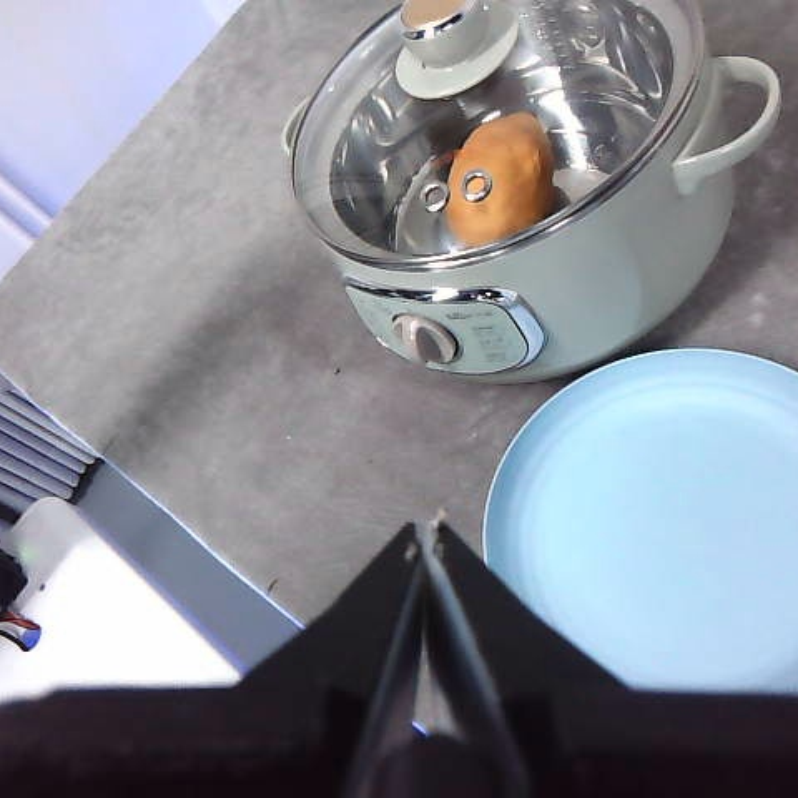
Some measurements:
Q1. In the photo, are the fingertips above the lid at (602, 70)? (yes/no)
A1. No.

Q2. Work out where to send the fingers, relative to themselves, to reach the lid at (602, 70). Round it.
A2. Right: 4 inches / up: 4 inches / forward: 16 inches.

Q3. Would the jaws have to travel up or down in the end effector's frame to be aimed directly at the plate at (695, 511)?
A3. Down.

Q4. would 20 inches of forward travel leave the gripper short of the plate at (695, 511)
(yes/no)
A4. No.

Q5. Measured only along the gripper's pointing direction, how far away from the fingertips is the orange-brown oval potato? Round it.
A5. 13 inches.

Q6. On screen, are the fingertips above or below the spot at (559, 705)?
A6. Above.

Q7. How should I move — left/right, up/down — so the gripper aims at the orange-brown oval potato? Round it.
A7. Right: 2 inches / up: 2 inches.

